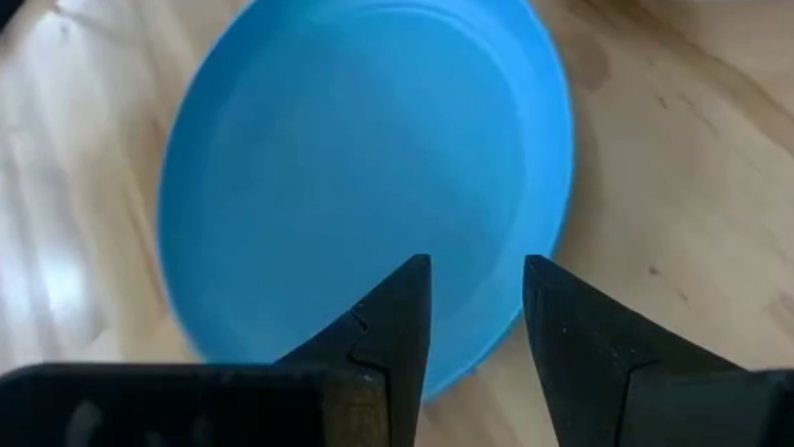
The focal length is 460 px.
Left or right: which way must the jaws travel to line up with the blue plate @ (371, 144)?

That's left.

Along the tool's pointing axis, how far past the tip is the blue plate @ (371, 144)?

4.2 inches in the pointing direction.

